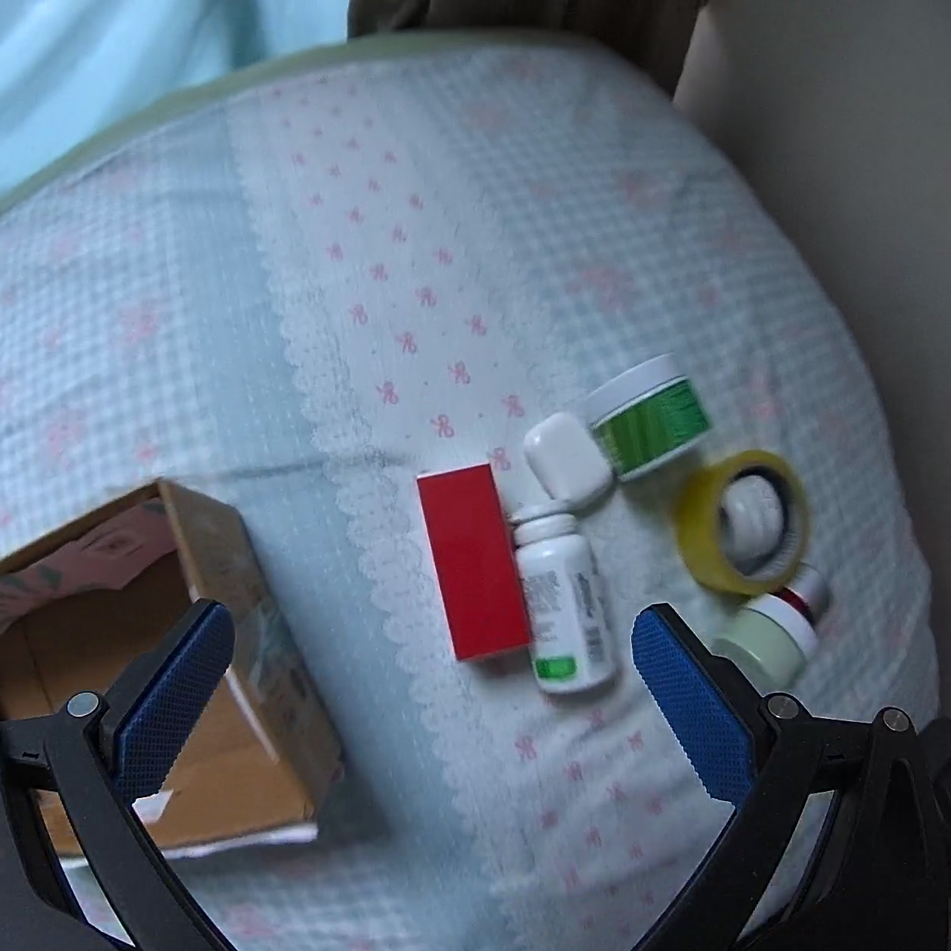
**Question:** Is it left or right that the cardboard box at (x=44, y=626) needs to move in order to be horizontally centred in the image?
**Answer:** Right.

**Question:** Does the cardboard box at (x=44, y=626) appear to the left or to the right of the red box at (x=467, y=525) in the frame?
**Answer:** Left.

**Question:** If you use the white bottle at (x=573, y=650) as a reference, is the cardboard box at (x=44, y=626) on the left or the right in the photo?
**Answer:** Left.

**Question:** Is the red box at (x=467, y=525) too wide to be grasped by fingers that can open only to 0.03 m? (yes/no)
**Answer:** Yes.

